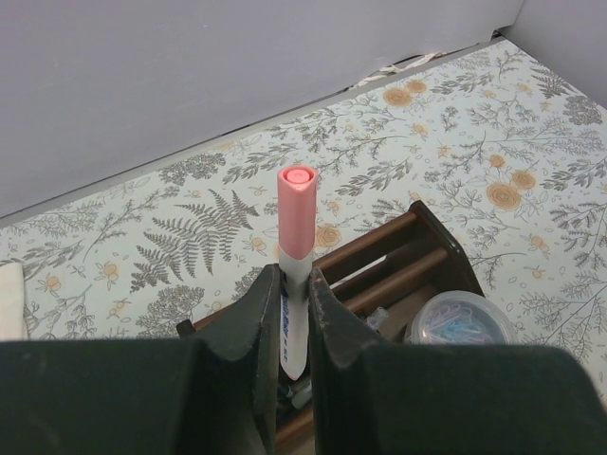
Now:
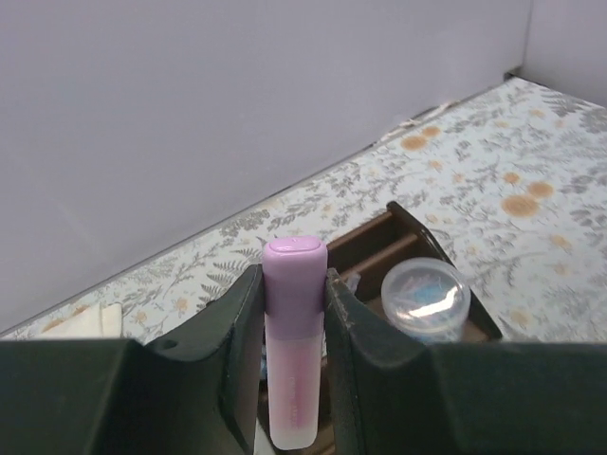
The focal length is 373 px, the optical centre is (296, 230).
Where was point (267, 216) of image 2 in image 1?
[223, 163]
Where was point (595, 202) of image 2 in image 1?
[572, 203]
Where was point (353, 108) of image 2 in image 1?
[338, 41]
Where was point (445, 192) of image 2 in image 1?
[430, 167]
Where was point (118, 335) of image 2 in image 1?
[21, 309]
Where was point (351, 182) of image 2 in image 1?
[326, 135]
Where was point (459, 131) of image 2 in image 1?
[446, 93]
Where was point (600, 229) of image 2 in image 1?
[575, 234]
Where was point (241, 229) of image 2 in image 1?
[188, 176]
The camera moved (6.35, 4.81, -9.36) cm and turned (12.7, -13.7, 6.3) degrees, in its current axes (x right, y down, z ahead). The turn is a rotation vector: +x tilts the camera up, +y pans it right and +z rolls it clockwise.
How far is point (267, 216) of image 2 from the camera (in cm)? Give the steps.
Same point in image 1: (223, 163)
Lens distortion: small
Corrected for the turn = (223, 163) rotated by (-12.7, 13.7, -6.3) degrees = (311, 250)
Shift in x = 311 - 267 = 44 px
Pixels from centre = 311 - 296 = 15 px
Depth = (focal length * move right - pixels from centre * move ahead) / shift = (373 * 6.35 - 15 * (-9.36)) / 44 = (2368.55 - (-140.4)) / 44 = 2508.95 / 44 = 57.0 cm
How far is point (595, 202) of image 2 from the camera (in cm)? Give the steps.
Same point in image 1: (572, 203)
Lens distortion: small
Corrected for the turn = (572, 203) rotated by (-12.7, 13.7, -6.3) degrees = (742, 246)
Shift in x = 742 - 595 = 147 px
Pixels from centre = 742 - 296 = 446 px
Depth = (focal length * move right - pixels from centre * move ahead) / shift = (373 * 6.35 - 446 * (-9.36)) / 147 = (2368.55 - (-4174.56)) / 147 = 6543.11 / 147 = 44.5 cm
